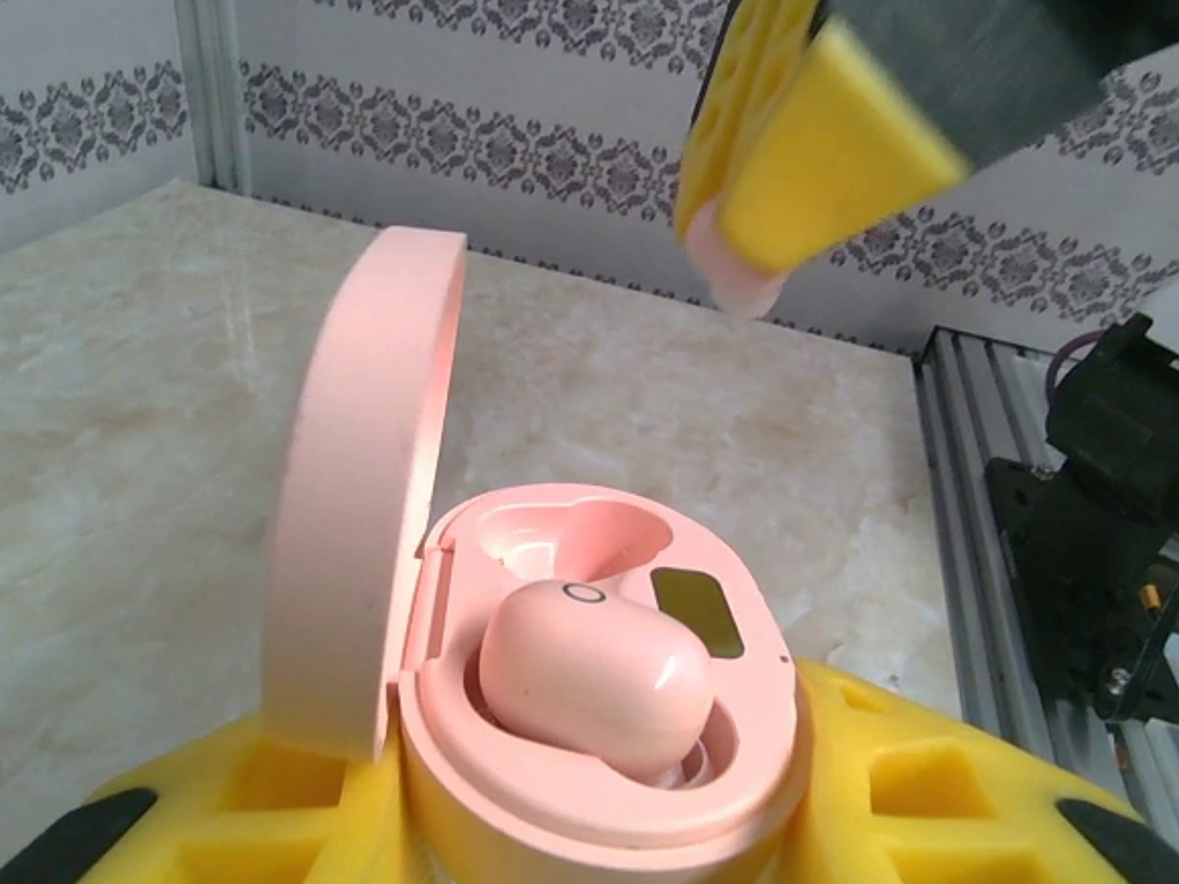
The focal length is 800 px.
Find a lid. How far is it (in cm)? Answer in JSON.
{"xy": [373, 407], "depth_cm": 5.8}
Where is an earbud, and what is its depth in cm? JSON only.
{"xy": [590, 671], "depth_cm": 6.7}
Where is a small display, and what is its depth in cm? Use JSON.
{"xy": [688, 596], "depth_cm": 8.9}
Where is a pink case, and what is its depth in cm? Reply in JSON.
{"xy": [381, 604], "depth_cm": 5.9}
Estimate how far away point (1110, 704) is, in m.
0.381
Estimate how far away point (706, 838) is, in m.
0.063
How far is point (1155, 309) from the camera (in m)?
0.381
